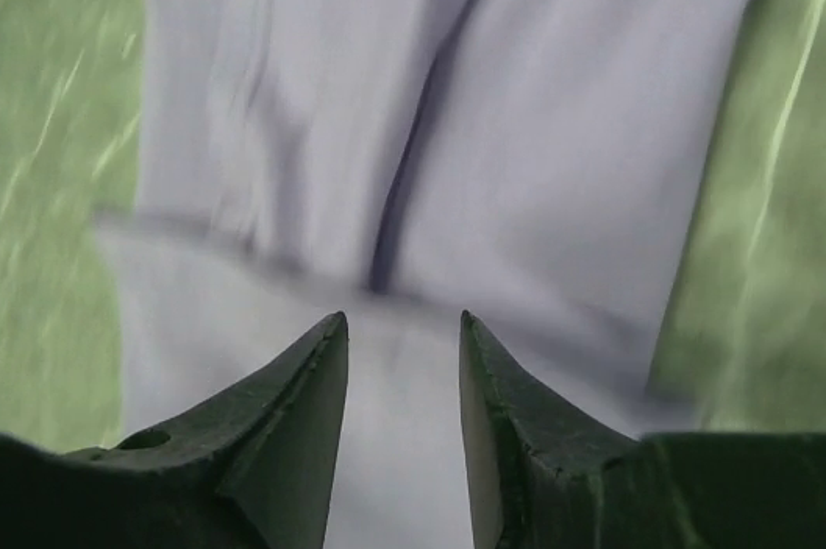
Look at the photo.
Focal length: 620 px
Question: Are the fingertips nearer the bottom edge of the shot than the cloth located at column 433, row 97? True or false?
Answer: True.

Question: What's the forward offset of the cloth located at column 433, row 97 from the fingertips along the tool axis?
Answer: 8.3 centimeters.

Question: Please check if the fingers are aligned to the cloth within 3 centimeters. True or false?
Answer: True.

